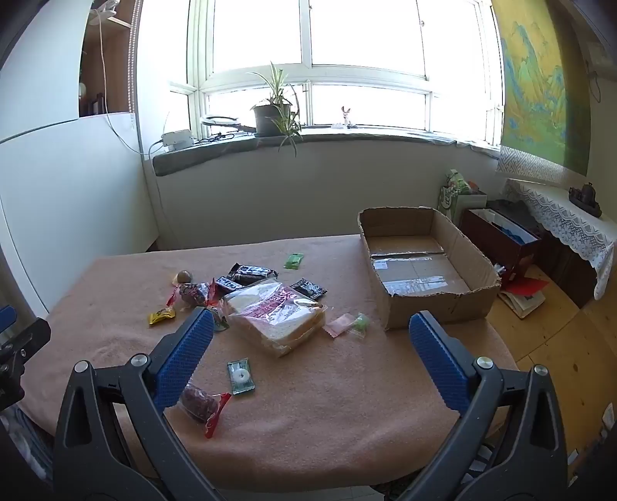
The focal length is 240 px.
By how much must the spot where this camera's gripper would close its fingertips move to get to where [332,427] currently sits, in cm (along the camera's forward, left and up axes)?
(4.1, -2.0, -13.2)

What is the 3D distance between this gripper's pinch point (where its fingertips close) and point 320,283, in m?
0.237

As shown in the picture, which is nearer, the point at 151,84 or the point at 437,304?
the point at 437,304

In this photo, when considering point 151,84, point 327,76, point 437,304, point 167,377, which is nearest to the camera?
point 167,377

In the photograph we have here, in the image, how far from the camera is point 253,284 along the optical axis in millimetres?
317

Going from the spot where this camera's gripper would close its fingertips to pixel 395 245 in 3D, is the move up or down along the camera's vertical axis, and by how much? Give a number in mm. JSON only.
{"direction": "up", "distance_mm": 32}

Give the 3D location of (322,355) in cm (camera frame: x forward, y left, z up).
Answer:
(24.6, -1.5, -12.6)

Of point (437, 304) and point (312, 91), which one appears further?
point (312, 91)

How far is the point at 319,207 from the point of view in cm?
86.4

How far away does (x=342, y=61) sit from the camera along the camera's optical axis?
1.243 metres

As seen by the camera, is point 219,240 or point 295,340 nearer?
point 295,340

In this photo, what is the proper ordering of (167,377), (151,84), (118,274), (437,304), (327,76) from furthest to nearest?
1. (327,76)
2. (151,84)
3. (118,274)
4. (437,304)
5. (167,377)

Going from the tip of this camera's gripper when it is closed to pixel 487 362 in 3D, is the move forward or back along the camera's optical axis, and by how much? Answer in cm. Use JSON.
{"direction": "back", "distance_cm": 7.1}

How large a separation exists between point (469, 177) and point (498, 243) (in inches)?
14.90

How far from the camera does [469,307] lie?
239 millimetres

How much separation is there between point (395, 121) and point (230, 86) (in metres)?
1.135

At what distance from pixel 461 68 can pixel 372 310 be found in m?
2.084

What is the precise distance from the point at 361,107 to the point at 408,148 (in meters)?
0.796

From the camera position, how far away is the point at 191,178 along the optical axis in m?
0.761

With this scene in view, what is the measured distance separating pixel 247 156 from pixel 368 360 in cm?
72.4

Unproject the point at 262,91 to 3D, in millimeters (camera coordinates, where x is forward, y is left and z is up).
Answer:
(1290, 302, 981)

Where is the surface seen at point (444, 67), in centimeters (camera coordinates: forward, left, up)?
(122.7, -104.0, 135.3)

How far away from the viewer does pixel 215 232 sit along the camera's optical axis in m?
0.862

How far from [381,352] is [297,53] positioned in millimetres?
1665

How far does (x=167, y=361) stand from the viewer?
6.3cm

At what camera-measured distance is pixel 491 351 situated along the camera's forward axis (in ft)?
0.677

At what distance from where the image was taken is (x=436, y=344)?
0.251 ft
